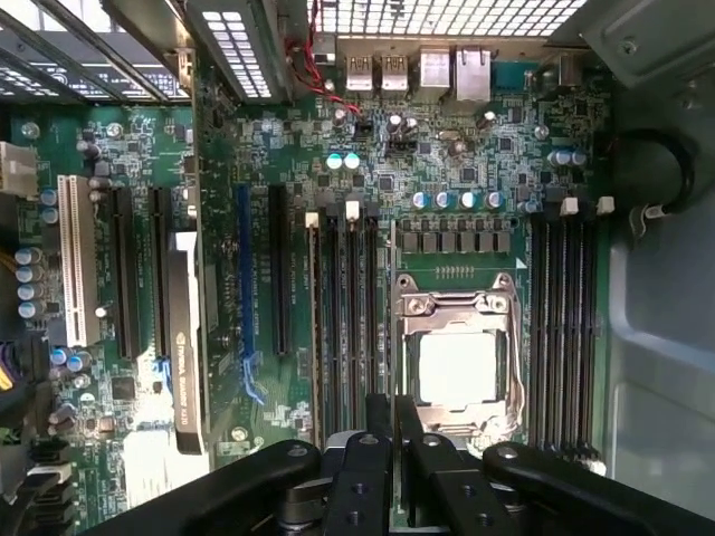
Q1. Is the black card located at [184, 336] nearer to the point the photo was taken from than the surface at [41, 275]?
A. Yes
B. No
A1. A

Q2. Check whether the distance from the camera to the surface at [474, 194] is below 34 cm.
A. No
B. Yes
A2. B

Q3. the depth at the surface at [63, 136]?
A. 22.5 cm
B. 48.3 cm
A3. A

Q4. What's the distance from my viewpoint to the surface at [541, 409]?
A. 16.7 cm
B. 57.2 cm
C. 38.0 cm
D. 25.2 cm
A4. D

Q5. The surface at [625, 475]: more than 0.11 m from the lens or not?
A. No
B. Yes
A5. B

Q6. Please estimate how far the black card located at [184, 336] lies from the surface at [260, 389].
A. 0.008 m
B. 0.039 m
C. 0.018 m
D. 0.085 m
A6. D

